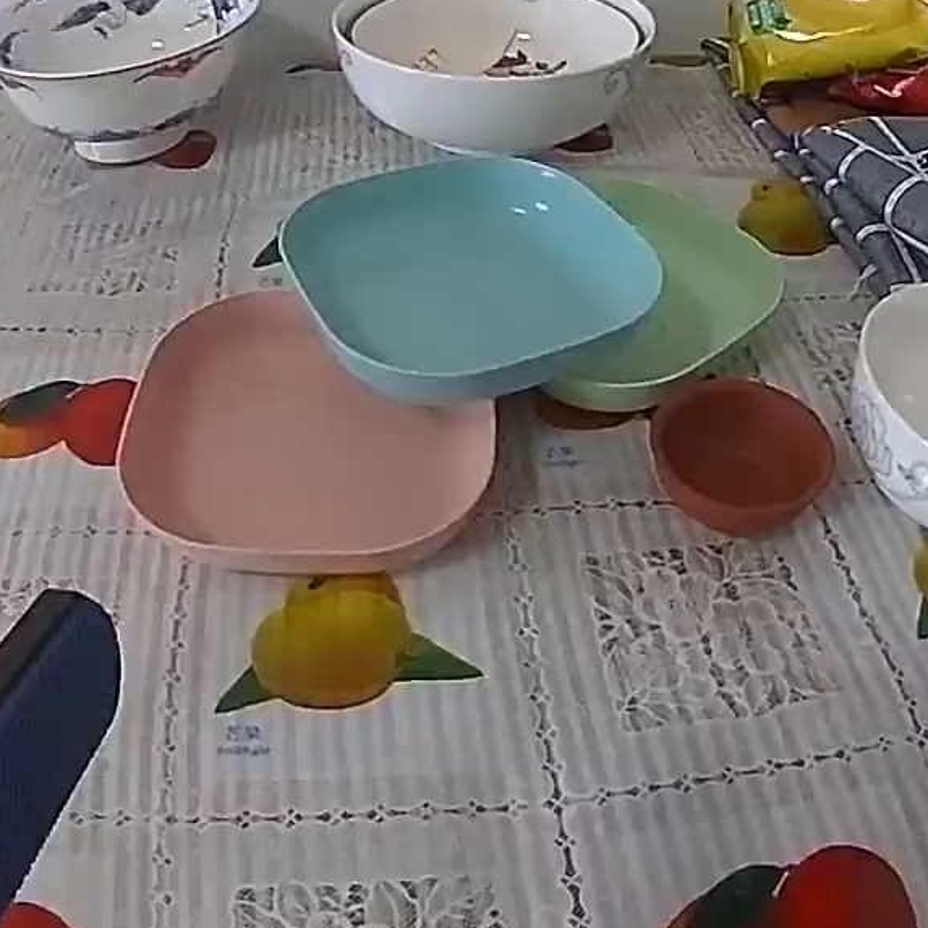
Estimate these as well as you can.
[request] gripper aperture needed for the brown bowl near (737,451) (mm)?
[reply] about 71 mm
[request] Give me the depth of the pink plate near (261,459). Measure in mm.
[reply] about 384 mm
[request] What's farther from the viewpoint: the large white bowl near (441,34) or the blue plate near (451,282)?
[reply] the large white bowl
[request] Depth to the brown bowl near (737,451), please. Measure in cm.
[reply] about 39.1 cm
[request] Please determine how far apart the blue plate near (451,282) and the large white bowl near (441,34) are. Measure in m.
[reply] about 0.289 m
